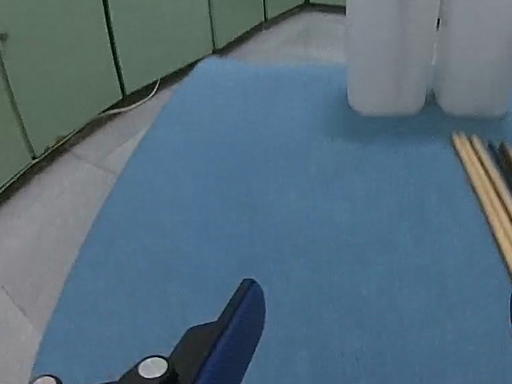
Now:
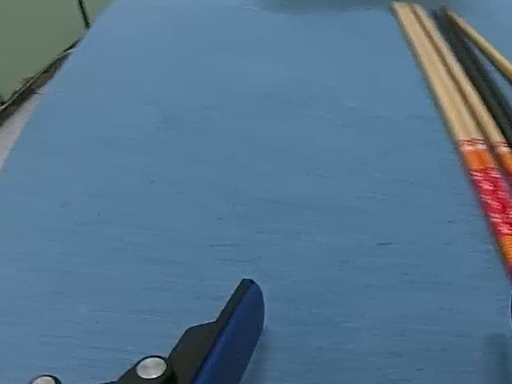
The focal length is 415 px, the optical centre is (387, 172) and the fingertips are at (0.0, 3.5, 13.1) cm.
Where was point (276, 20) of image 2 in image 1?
[341, 148]
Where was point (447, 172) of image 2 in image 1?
[499, 300]
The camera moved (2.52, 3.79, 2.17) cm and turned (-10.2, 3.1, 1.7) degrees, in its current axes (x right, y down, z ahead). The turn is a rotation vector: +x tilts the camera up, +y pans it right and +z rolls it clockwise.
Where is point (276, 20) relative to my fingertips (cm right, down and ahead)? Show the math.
In image 1: (341, 148)
Lens distortion: too large to triangulate
Depth ≈ 26.5 cm
Right of the camera ≈ -7.6 cm
Down from the camera ≈ -10.5 cm
From the fingertips = (right, down, depth) − fingertips = (-7.6, -10.5, 26.5) − (0.0, 3.5, 13.1) = (-7.6, -14.0, 13.4) cm
Between the fingers? no
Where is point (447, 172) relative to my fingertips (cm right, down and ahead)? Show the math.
In image 1: (499, 300)
Lens distortion: too large to triangulate
Depth ≈ 18.0 cm
Right of the camera = (x − centre x) × depth / focal length = (447 − 387) × 18.0 / 415 = 2.6 cm
Down from the camera = (y − centre y) × depth / focal length = (172 − 172) × 18.0 / 415 = 0.0 cm
From the fingertips = (right, down, depth) − fingertips = (2.6, 0.0, 18.0) − (0.0, 3.5, 13.1) = (2.6, -3.5, 4.9) cm
Between the fingers? no
